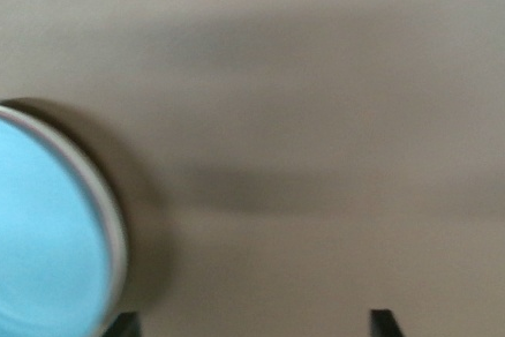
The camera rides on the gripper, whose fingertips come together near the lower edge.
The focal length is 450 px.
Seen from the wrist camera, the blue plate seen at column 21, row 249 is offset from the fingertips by 19 centimetres left.
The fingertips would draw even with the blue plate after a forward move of 18 centimetres.
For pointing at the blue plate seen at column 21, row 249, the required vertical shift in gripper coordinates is down.
